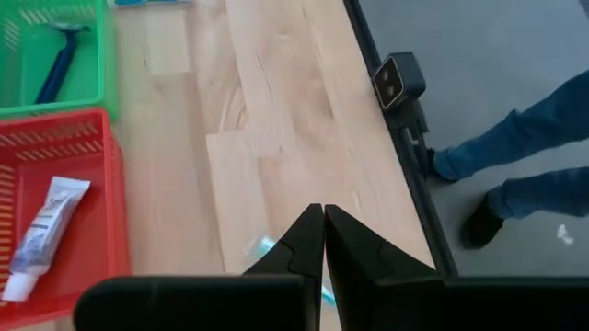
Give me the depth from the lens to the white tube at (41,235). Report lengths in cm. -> 23.6 centimetres
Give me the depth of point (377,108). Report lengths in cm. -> 33.9 centimetres
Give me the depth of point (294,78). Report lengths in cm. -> 33.8 centimetres
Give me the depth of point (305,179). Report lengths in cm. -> 30.2 centimetres
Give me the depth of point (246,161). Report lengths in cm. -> 30.1 centimetres
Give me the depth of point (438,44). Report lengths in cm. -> 121.3 centimetres
